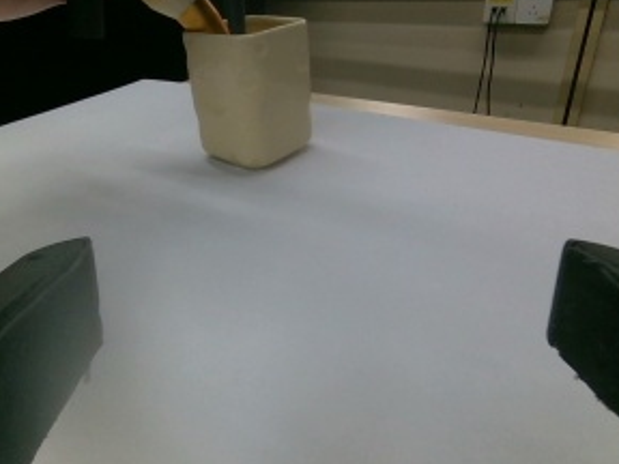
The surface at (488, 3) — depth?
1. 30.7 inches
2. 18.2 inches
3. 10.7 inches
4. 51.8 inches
4

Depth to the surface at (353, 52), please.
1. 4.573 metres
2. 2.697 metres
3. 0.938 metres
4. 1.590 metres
4

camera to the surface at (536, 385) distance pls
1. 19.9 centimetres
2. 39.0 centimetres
1

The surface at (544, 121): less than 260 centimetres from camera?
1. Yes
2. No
1

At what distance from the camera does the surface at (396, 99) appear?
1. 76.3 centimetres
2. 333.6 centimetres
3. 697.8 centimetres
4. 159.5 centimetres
4

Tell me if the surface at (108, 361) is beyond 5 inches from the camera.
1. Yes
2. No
1

